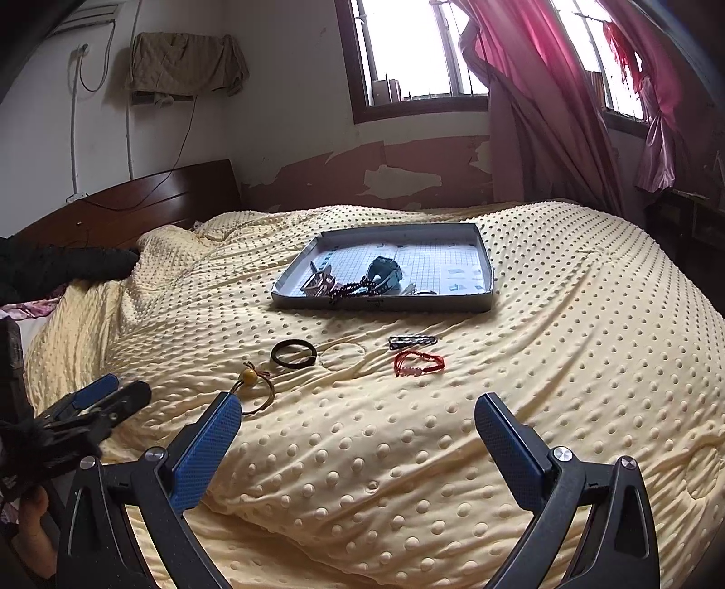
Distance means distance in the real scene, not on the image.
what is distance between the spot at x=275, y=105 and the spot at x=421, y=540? Roughly 1.800 metres in a straight line.
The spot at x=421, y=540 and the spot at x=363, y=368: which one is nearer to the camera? The spot at x=421, y=540 is nearer.
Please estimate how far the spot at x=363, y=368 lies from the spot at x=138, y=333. approx 0.434 metres
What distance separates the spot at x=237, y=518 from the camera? Estimated at 0.201 metres.
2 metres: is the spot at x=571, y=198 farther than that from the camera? no
